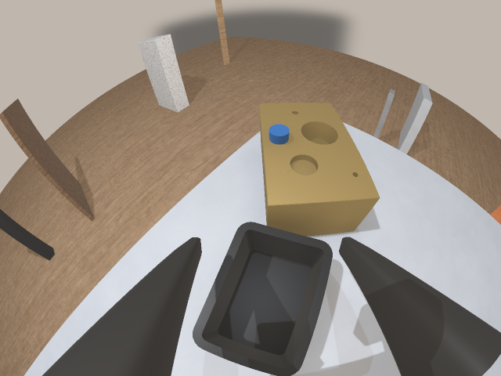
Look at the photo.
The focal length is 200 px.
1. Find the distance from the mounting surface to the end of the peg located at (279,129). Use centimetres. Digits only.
1.1
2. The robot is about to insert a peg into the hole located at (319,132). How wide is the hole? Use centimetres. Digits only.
4.2
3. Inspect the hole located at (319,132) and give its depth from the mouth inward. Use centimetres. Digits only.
2.5
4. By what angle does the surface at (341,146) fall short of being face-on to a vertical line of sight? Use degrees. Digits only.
0
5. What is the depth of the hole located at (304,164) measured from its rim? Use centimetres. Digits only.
0.7
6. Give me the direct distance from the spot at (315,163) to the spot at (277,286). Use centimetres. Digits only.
12.1
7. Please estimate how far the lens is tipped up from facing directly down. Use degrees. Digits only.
37
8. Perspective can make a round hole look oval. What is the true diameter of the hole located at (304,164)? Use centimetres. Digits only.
2.6
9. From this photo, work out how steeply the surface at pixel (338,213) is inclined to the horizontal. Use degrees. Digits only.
90
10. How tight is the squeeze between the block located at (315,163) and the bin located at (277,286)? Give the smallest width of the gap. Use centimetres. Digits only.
1.1
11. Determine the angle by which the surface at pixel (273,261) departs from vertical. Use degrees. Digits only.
89
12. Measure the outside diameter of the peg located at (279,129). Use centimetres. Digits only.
2.0
